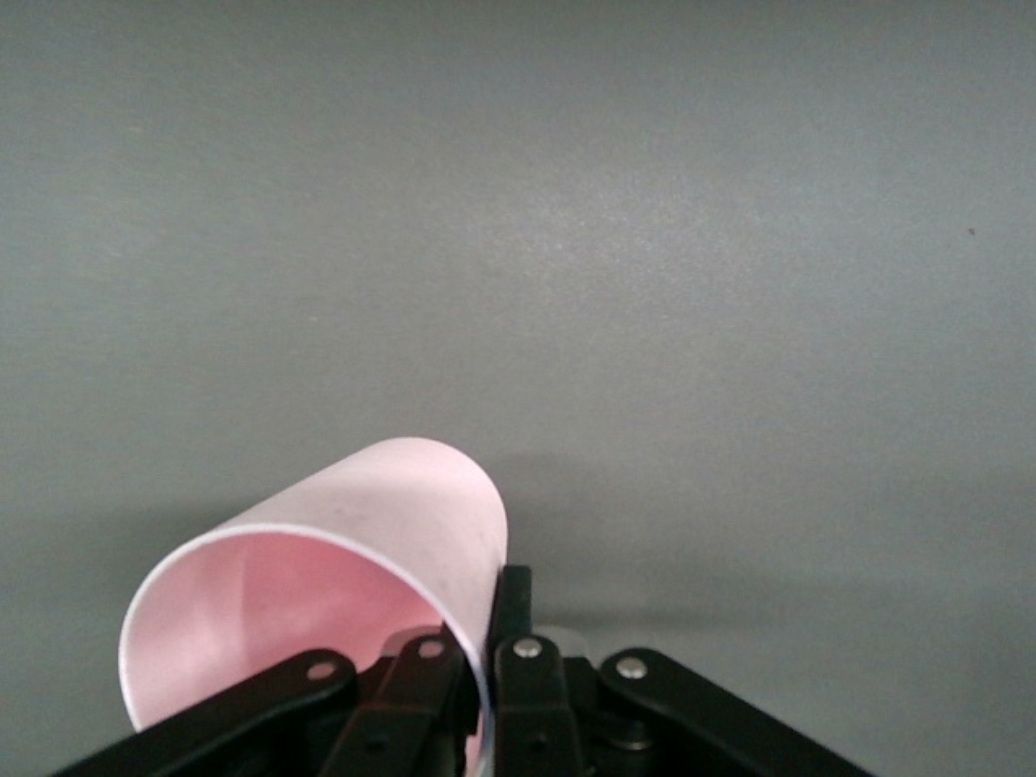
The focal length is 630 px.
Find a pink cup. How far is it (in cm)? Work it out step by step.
Pixel: (386, 543)
Edge pixels: (155, 568), (489, 611)
Span in pixels = √((489 − 155)² + (611 − 568)²) = 337 px
Real span ≈ 7.7 cm
Distance from the camera = focal length × real span / span in pixels = 630 × 7.7 / 337 = 14.4 cm
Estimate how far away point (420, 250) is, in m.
0.23
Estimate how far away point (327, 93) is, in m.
0.23
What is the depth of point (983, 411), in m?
0.24
